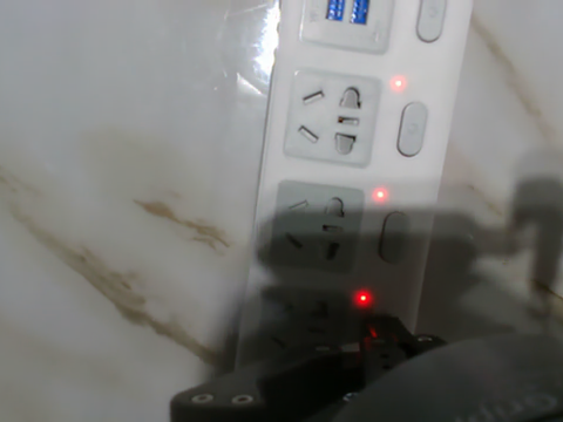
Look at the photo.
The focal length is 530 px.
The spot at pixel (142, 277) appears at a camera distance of 0.238 metres.
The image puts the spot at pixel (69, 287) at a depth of 0.239 metres.
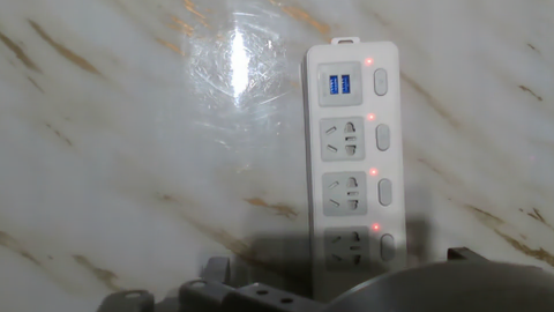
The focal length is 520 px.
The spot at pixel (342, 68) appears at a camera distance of 0.399 metres.
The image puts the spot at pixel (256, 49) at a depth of 0.424 metres.
